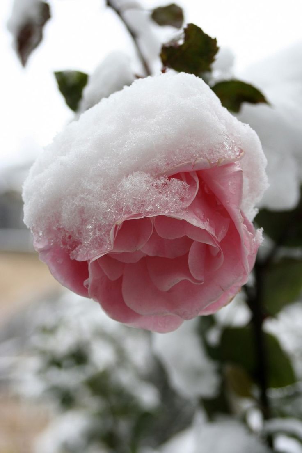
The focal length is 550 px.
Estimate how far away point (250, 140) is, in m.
0.172
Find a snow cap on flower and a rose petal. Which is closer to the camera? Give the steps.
Snow cap on flower: pixel (135, 160), depth ≈ 15.9 cm
Rose petal: pixel (120, 308), depth ≈ 18.8 cm
Compare the depths: 15.9 < 18.8
Answer: snow cap on flower
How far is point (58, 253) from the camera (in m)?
0.176
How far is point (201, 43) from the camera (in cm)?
19.9
